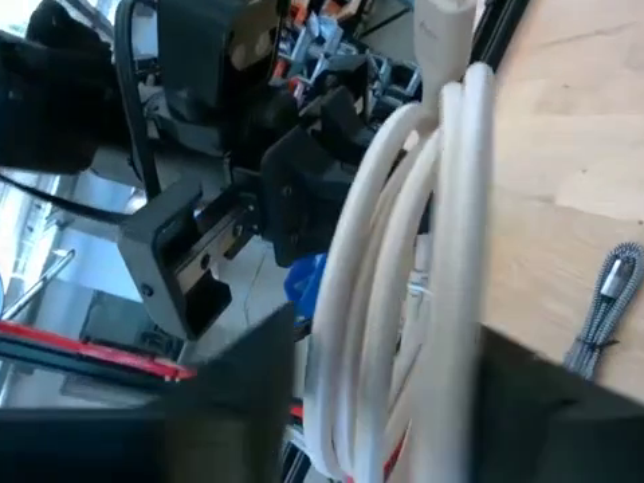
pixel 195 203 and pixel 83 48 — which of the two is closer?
pixel 195 203

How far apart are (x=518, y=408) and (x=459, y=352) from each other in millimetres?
17

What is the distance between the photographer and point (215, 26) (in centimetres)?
16.5

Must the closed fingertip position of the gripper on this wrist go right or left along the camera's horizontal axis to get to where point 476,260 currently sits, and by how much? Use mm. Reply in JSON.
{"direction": "right", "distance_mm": 20}

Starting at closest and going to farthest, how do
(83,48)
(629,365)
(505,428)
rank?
(505,428)
(83,48)
(629,365)

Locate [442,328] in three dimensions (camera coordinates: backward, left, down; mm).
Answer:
(-80, -22, 16)

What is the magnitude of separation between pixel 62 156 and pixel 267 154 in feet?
0.33

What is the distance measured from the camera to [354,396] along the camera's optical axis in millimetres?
99

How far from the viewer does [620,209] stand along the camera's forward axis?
14.36 inches

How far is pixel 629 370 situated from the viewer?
0.31 m

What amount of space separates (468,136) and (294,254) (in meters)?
0.12

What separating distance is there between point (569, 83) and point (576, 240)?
0.19 meters

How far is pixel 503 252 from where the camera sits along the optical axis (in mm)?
474

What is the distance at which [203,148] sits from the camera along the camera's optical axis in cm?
19.1

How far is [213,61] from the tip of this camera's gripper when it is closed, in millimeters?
124

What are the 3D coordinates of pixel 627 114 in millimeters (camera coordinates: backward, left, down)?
(-390, -274, -114)

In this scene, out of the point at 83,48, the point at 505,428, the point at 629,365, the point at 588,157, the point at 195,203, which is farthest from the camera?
the point at 588,157

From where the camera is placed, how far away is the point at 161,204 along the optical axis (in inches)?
5.74

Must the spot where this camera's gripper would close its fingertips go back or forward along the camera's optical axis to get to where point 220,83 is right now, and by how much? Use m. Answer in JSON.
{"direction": "forward", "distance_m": 0.069}

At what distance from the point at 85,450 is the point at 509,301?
18.09 inches

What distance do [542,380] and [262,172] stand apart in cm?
12.9

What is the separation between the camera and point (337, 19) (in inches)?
82.83

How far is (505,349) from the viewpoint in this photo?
0.08 metres

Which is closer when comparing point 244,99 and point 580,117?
point 244,99

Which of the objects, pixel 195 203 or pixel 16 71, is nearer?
pixel 195 203

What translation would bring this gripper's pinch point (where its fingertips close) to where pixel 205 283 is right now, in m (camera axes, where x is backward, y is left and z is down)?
(-0.059, 0.055, -0.003)

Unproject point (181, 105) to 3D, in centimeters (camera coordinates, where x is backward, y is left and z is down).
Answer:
(-19.1, 6.2, -6.0)
